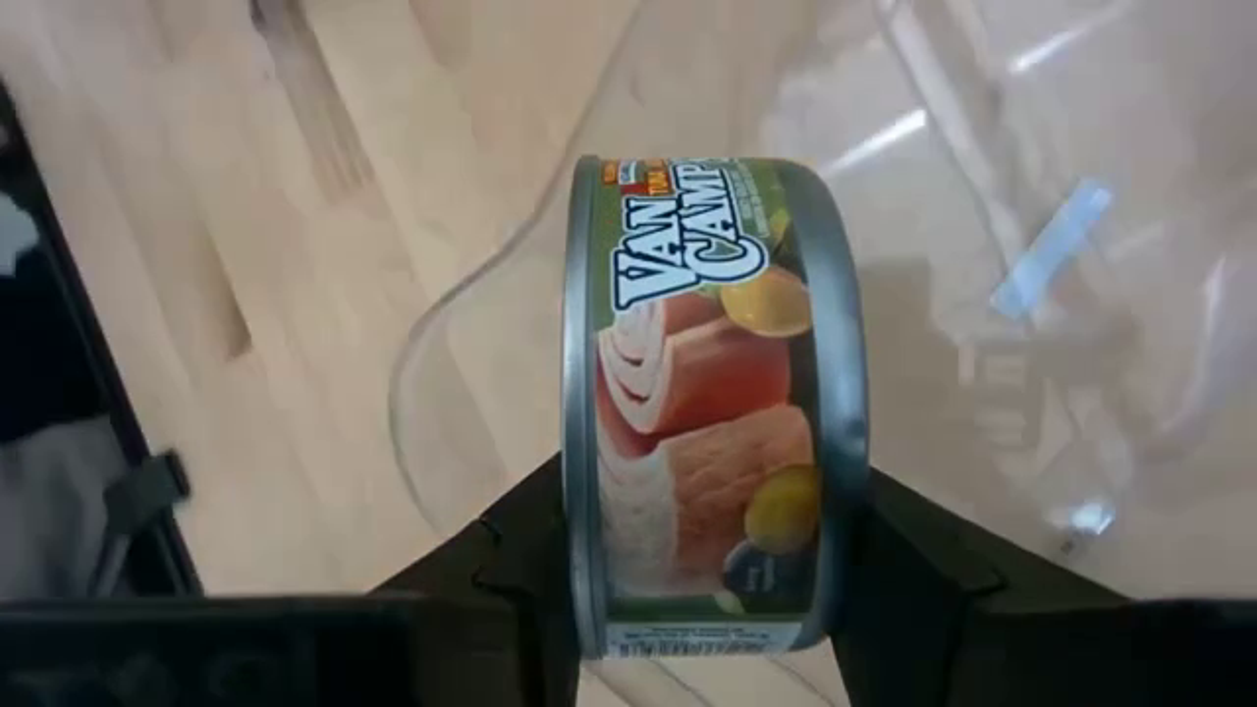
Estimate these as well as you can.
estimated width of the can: 4.0 cm
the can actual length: 7.7 cm
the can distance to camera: 8.4 cm
